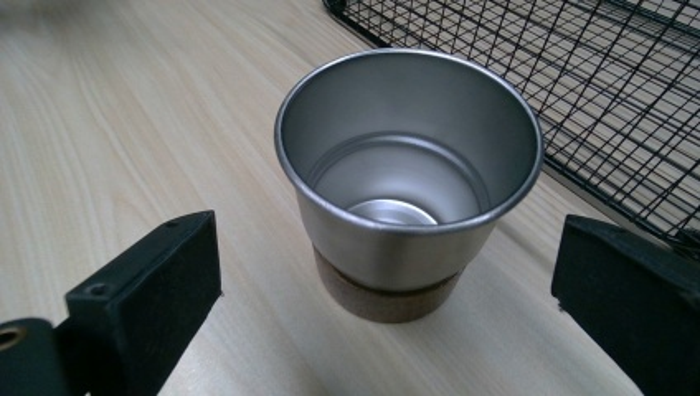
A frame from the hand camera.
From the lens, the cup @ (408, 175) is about 17 cm away.
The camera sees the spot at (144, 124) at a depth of 23 cm.
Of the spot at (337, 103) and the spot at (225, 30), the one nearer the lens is the spot at (337, 103).
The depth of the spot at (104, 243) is 18 cm.
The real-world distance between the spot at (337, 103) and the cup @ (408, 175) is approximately 6 cm.
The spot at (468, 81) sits 13 cm from the camera.
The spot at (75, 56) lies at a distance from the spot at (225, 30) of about 12 cm.
